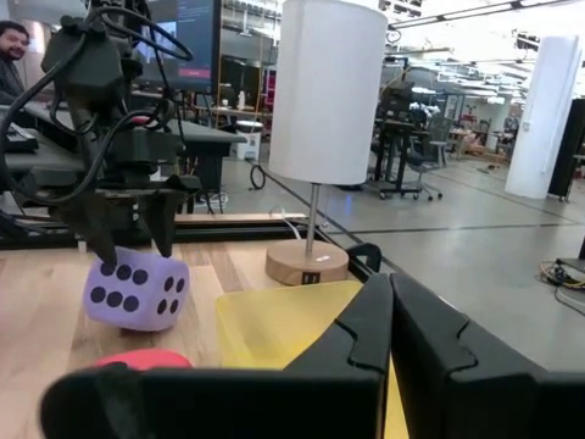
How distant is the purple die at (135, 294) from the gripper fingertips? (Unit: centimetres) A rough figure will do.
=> About 40cm.
